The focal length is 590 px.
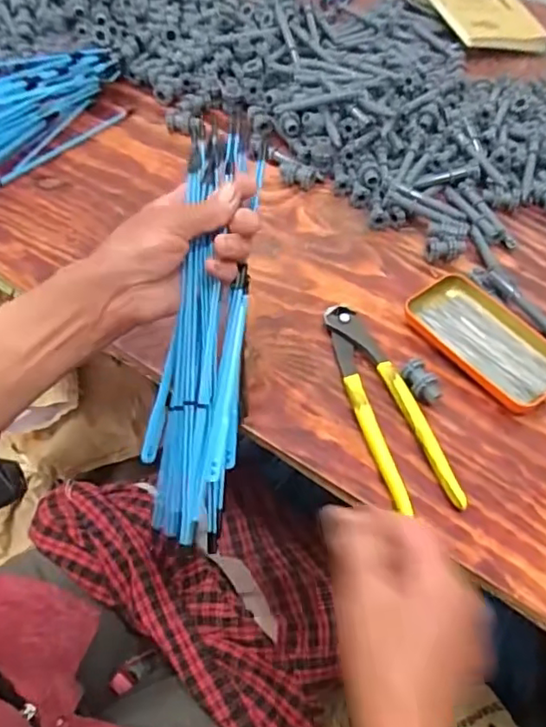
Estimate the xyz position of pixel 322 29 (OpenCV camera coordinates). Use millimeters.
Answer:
(75, -490, 897)

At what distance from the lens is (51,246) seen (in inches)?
23.79

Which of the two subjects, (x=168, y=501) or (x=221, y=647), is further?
(x=221, y=647)

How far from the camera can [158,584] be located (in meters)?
0.57

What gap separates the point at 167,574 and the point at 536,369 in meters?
0.41

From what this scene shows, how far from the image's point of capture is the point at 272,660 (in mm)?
543

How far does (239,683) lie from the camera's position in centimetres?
52.9

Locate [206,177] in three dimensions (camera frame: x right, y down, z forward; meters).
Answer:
(-0.050, -0.140, 0.460)

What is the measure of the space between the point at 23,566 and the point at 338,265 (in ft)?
1.45

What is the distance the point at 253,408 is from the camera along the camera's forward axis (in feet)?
1.59

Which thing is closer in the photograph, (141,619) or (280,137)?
(141,619)

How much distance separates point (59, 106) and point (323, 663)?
695mm

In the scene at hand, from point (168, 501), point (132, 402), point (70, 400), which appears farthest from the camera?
point (132, 402)

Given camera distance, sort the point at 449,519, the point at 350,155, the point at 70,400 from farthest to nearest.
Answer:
1. the point at 70,400
2. the point at 350,155
3. the point at 449,519

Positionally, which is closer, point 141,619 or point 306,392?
point 306,392

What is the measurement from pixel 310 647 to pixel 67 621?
239 millimetres

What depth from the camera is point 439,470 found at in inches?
17.47

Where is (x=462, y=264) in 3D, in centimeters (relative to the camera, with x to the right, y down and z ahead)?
(19.5, -9.8, 59.9)

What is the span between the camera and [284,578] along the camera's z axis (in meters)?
0.61

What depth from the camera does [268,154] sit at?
703 mm

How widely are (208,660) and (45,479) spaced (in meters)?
0.50

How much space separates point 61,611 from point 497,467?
0.43 m

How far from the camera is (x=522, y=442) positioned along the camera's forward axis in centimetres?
47.5
